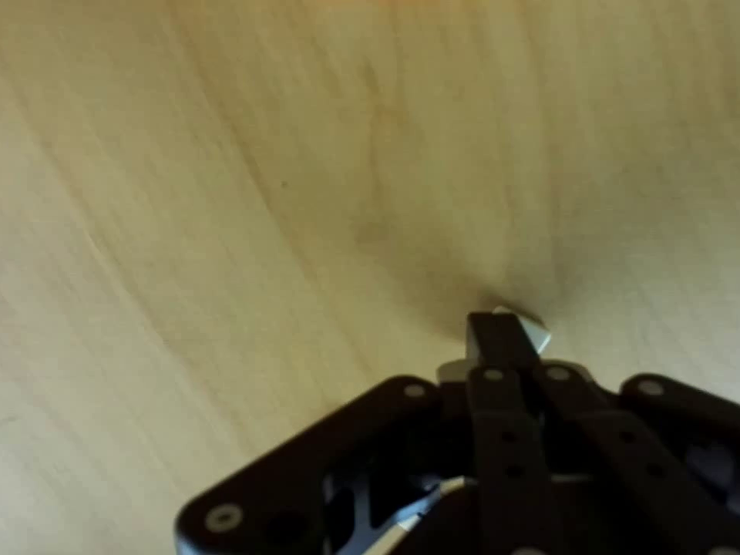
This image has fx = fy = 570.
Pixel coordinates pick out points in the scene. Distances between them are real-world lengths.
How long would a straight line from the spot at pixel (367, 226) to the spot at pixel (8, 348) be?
0.127 m
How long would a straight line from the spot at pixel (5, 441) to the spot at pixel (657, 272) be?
0.226 m
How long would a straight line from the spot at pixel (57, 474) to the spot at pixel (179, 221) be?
0.114 m
